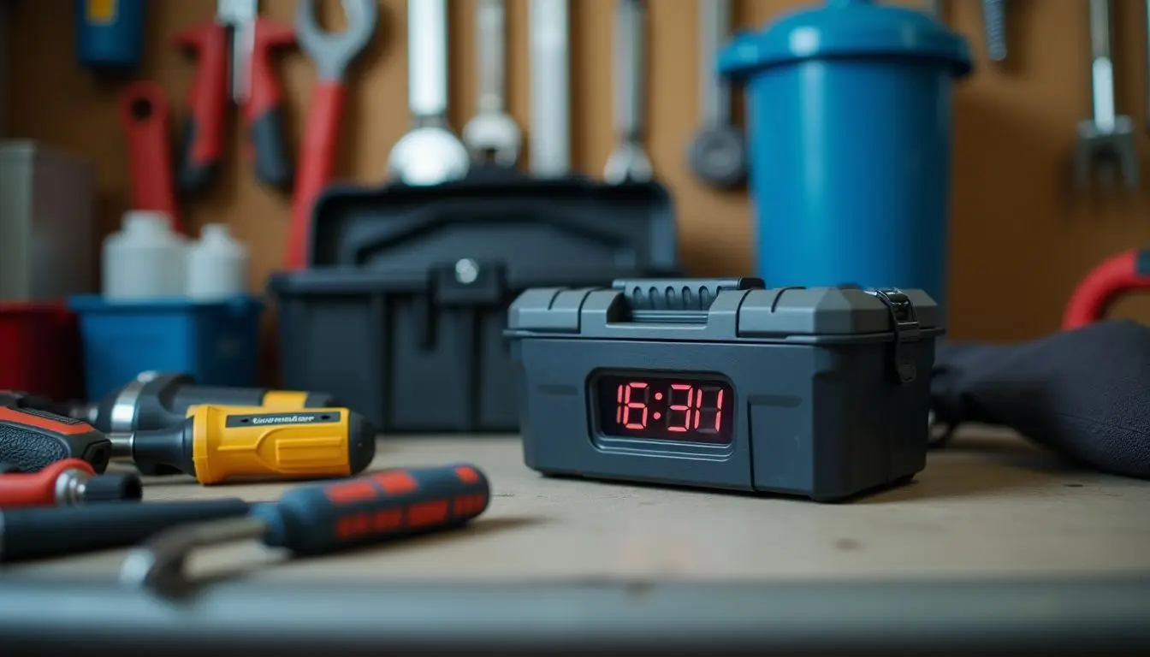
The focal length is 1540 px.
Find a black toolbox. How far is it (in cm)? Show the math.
Position in the image: (451, 290)
Edge pixels: (281, 359), (668, 200)
Apparent span = √((668 − 281)² + (359 − 200)²) = 418 px
True span ≈ 32.8 cm
Distance from the camera = focal length × true span / apparent span = 1540 × 32.8 / 418 = 120.8 cm
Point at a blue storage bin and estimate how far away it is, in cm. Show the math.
Position in the image: (167, 340)
Edge pixels: (82, 340), (257, 339)
Apparent span = √((257 − 82)² + (340 − 339)²) = 175 px
True span ≈ 13.9 cm
Distance from the camera = focal length × true span / apparent span = 1540 × 13.9 / 175 = 122.3 cm
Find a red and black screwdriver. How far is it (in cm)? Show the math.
Position in the image: (324, 519)
Edge pixels: (124, 564), (487, 484)
Apparent span = √((487 − 124)² + (564 − 484)²) = 372 px
True span ≈ 18.7 cm
Distance from the camera = focal length × true span / apparent span = 1540 × 18.7 / 372 = 77.4 cm
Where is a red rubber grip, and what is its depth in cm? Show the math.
Position in the image: (314, 165)
Edge pixels: (291, 269), (333, 82)
Apparent span = √((333 − 291)² + (269 − 82)²) = 192 px
True span ≈ 16.9 cm
Distance from the camera = focal length × true span / apparent span = 1540 × 16.9 / 192 = 135.6 cm
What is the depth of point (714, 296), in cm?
89.7
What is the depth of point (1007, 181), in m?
1.336
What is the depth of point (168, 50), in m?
1.438
